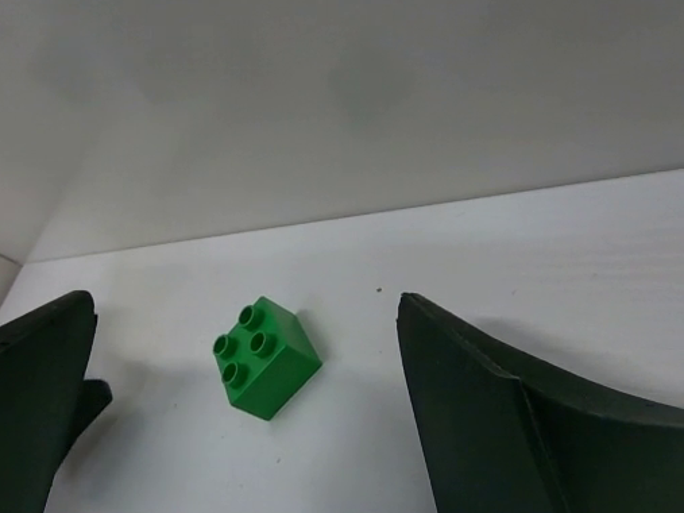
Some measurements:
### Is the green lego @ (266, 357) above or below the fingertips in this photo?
below

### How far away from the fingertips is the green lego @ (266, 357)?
1.9 inches

